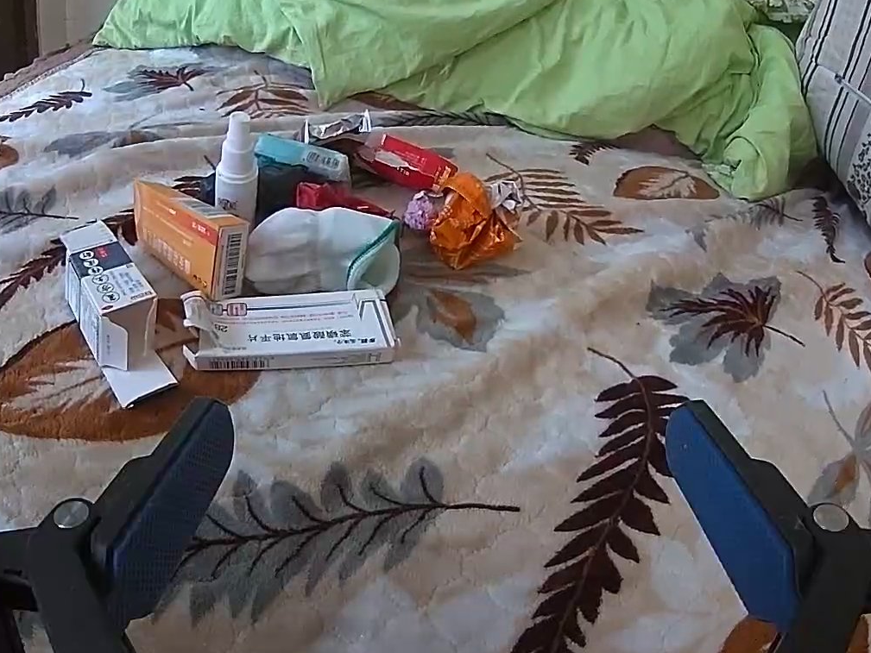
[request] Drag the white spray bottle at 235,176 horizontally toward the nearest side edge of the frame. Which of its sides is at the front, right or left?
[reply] left
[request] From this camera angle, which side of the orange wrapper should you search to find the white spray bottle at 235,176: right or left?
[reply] left
